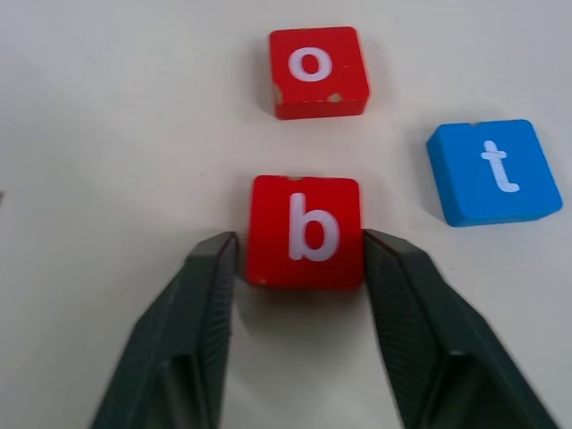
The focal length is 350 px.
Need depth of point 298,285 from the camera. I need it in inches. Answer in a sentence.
From the viewpoint of this photo, point 298,285 is 3.6 inches away.
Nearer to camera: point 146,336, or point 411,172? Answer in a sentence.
Of the two, point 146,336 and point 411,172, the one nearest the camera is point 146,336.
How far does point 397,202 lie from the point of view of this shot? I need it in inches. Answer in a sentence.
The camera sees point 397,202 at a depth of 4.3 inches.
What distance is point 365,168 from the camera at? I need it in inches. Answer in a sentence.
Point 365,168 is at a depth of 4.5 inches.
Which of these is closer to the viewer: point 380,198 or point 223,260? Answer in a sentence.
Between point 380,198 and point 223,260, the one that comes first in depth is point 223,260.
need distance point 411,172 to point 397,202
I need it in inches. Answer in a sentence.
The 3D distance between point 411,172 and point 397,202 comes to 0.5 inches.
